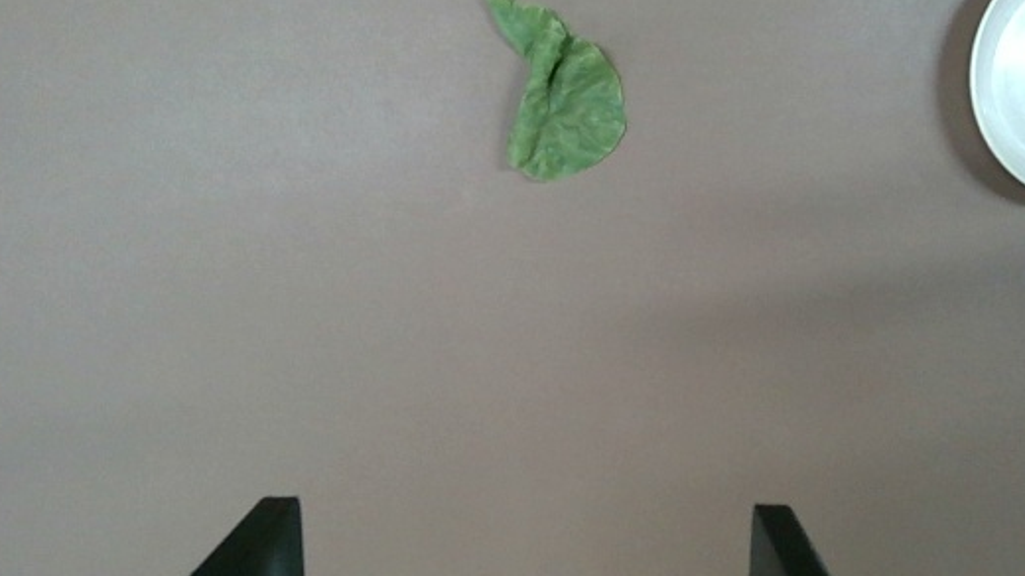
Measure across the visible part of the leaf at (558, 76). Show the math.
Actual span ≈ 12.0 cm
Opposite edges: (549, 10), (571, 172)
Apparent span = sqrt((571 - 549)^2 + (172 - 10)^2) = 163 px
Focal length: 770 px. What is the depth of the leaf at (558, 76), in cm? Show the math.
Distance from the camera = focal length * actual span / apparent span = 770 * 12.0 / 163 = 56.7 cm
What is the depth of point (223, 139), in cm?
58.0
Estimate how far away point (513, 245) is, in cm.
59.4
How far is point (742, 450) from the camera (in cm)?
61.8
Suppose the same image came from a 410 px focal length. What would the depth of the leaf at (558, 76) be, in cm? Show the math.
Distance from the camera = focal length * actual span / apparent span = 410 * 12.0 / 163 = 30.2 cm
